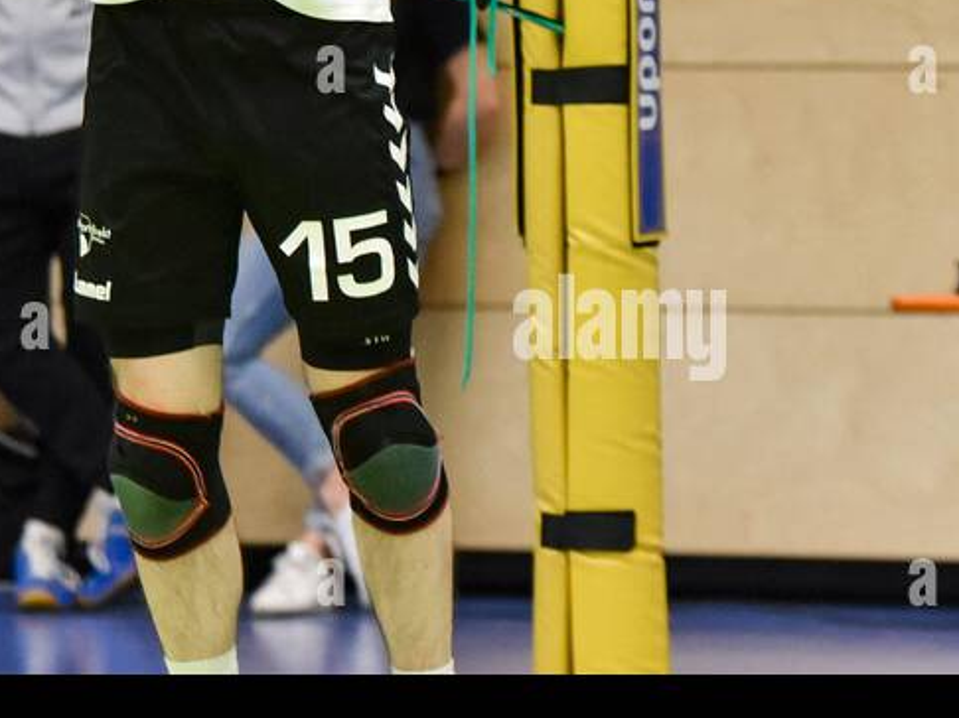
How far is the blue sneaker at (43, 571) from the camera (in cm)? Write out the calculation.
Edge pixels: (37, 521), (37, 611)
Real span across the line of sight ≈ 24.2 cm
Span in the image = 611 - 521 = 90 px
Focal length ≈ 6500 px
Depth = focal length × real span / span in the image = 6500 × 24.2 / 90 = 1747.8 cm
